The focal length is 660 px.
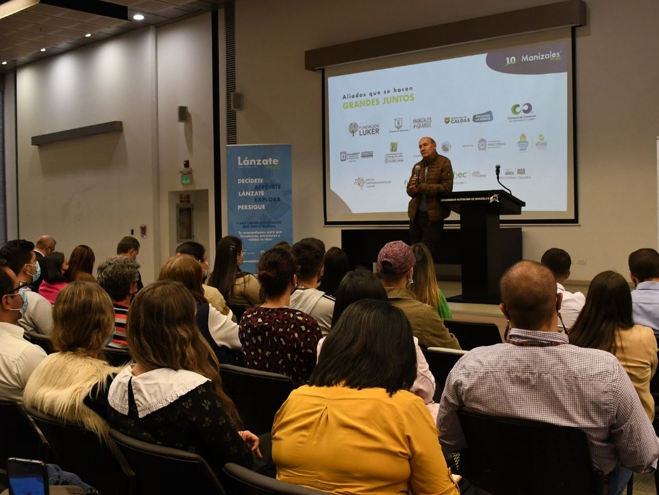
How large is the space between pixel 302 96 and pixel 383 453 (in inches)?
338

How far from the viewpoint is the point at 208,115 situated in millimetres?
10840

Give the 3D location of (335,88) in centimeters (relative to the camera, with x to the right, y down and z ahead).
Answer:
(9, -224, 926)

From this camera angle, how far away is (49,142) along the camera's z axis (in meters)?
13.6

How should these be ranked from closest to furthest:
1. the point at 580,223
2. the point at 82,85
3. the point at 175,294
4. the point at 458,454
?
the point at 175,294
the point at 458,454
the point at 580,223
the point at 82,85

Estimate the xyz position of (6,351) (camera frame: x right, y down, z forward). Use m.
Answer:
(-1.25, 0.40, 2.51)

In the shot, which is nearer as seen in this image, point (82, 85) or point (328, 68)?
point (328, 68)

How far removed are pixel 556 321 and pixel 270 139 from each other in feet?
27.6

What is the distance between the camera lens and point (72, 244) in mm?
13275

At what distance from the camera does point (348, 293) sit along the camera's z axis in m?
2.63

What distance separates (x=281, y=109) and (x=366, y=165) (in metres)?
1.83

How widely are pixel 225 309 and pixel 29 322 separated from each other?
116 cm

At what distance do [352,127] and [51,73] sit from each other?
779 centimetres

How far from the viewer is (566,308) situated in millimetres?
3557

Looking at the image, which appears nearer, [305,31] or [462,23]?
[462,23]

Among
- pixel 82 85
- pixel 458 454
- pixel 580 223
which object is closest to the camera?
pixel 458 454

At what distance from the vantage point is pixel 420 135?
8498mm

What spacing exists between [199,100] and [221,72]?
66 centimetres

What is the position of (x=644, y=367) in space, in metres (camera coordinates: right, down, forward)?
(1.25, 0.47, 2.63)

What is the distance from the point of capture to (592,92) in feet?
23.8

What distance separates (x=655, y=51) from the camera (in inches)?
269

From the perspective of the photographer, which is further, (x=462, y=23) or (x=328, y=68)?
(x=328, y=68)

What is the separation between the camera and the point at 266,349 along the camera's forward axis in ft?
9.01
